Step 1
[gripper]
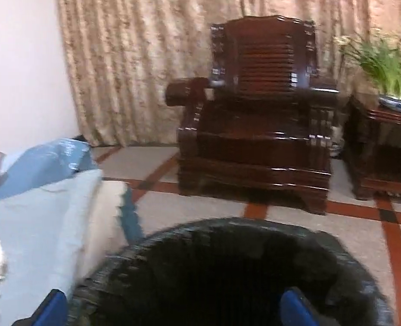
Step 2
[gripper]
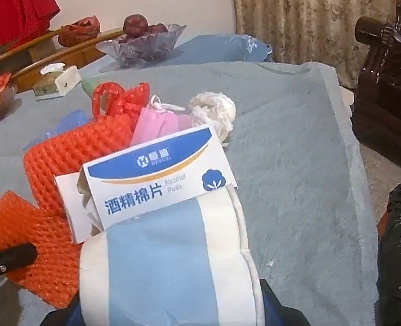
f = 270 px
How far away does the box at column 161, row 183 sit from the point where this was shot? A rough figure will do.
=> 0.2m.
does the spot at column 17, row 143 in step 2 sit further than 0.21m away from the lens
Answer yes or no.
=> Yes.
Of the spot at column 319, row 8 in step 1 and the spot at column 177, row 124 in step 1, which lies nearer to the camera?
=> The spot at column 319, row 8 in step 1 is in front.
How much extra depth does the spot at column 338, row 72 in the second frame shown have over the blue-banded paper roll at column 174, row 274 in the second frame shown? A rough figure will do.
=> It's 1.8m farther away.
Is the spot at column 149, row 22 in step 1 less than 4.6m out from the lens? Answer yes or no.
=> Yes.
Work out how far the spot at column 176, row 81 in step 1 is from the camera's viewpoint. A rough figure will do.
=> Around 1.3m.
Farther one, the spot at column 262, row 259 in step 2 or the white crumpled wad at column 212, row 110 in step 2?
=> The white crumpled wad at column 212, row 110 in step 2 is more distant.
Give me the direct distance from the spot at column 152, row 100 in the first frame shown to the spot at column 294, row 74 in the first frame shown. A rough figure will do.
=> Somewhere around 1.2m.
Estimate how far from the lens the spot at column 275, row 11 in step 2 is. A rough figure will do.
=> That's 2.0m.
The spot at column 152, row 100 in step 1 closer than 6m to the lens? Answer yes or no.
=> Yes.
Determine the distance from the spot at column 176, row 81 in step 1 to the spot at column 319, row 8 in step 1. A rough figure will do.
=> My estimate is 1.2m.
